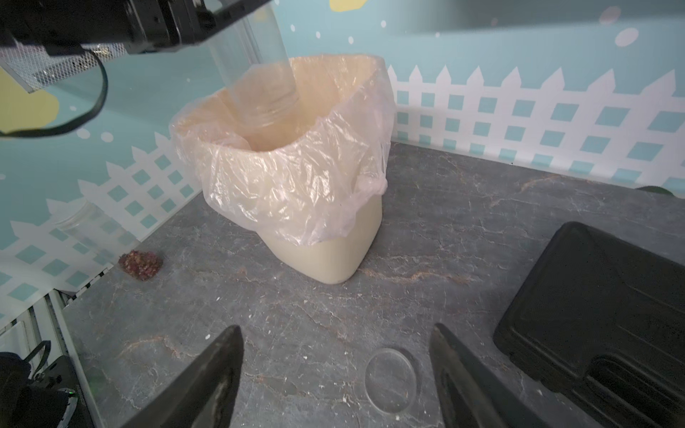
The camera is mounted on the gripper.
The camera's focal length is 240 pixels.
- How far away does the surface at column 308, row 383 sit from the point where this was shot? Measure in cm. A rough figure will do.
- Approximately 32 centimeters.
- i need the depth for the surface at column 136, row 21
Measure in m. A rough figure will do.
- Somewhere near 0.14 meters.
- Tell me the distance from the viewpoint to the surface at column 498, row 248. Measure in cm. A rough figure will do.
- It's about 38 centimeters away.
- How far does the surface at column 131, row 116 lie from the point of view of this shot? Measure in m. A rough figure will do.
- It's 0.56 meters away.
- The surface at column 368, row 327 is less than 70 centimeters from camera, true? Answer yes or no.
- Yes.
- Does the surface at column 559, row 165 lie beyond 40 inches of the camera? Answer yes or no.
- No.
